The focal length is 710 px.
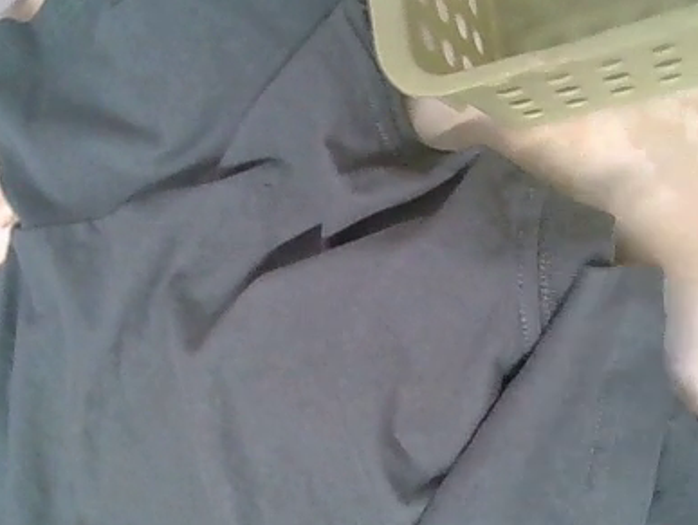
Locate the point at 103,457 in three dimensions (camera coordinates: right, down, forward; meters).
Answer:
(-0.122, 0.097, 0.351)

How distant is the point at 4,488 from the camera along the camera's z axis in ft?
1.249

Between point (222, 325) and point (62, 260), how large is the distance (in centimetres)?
8.7

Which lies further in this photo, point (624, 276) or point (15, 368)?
point (15, 368)

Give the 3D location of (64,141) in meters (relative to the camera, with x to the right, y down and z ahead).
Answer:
(-0.145, -0.061, 0.368)

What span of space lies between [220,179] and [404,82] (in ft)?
0.472

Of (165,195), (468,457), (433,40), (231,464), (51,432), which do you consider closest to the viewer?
(433,40)

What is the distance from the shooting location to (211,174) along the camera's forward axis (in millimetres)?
334

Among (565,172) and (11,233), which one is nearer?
(565,172)

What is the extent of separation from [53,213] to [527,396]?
0.254 meters

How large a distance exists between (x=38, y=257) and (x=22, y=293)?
0.033m

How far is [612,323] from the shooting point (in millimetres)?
237

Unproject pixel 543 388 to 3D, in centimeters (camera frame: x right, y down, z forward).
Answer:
(7.0, 4.5, 24.9)

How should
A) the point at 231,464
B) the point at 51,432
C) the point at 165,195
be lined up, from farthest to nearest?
the point at 51,432, the point at 165,195, the point at 231,464

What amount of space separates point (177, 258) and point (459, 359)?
0.496ft

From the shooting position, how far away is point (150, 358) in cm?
34.2

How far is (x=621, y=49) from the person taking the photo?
17.9cm

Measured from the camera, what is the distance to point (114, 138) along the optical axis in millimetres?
361

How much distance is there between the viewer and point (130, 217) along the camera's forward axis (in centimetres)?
34.8

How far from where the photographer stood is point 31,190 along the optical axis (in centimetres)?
36.6

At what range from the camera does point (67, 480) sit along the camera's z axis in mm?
362

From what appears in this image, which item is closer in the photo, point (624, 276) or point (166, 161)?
point (624, 276)

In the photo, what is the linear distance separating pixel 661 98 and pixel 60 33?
0.993 ft
